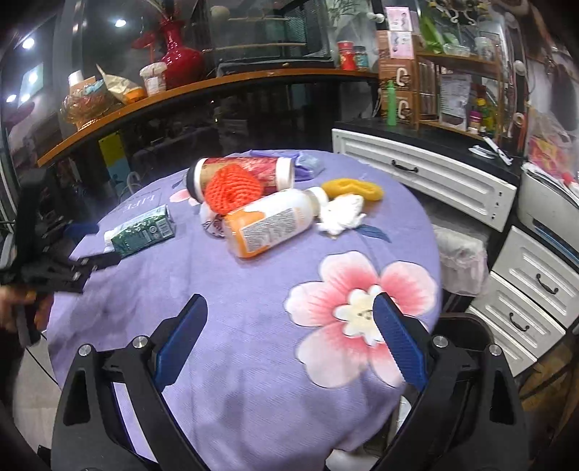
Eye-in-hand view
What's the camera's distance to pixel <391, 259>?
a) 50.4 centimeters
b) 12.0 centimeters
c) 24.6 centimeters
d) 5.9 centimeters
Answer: c)
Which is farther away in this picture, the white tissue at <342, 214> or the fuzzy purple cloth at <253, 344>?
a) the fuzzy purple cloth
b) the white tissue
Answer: b)
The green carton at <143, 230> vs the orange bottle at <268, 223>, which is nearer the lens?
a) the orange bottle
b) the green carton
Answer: a)
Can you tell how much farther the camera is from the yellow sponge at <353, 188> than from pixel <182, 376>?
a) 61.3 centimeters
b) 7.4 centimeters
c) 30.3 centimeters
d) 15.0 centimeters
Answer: d)
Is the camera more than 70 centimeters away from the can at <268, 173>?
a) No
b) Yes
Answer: a)
